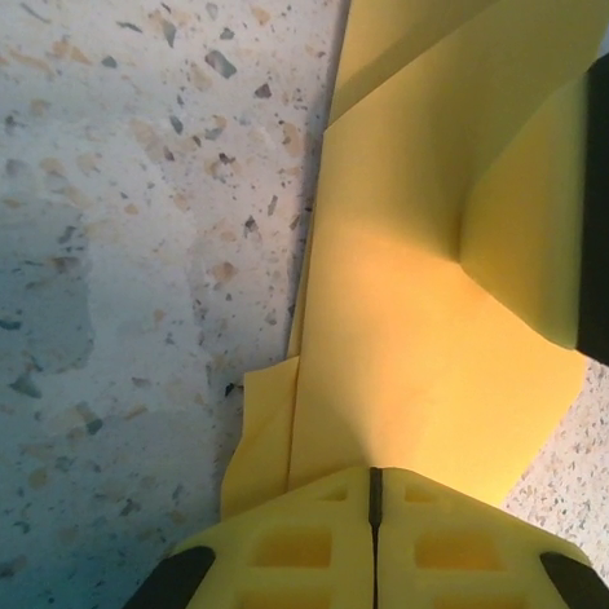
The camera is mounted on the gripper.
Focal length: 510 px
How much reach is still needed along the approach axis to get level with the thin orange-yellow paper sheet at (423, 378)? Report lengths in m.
0.019m
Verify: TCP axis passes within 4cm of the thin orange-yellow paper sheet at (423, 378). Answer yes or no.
yes
